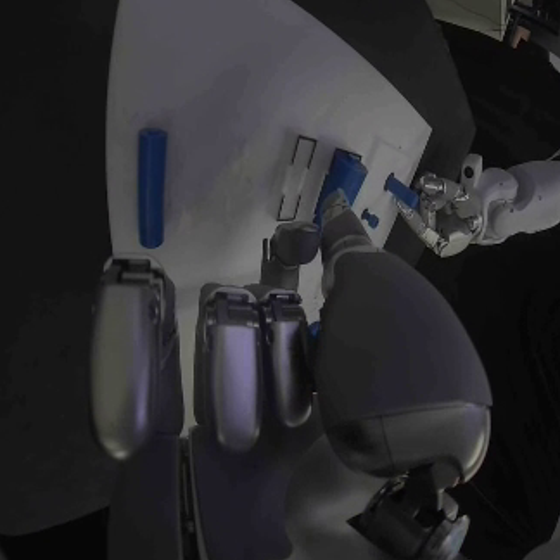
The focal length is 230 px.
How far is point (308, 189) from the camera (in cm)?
19.1
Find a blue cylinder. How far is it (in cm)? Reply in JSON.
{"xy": [152, 142], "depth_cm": 8.8}
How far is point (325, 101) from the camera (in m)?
0.160
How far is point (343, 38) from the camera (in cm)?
14.0
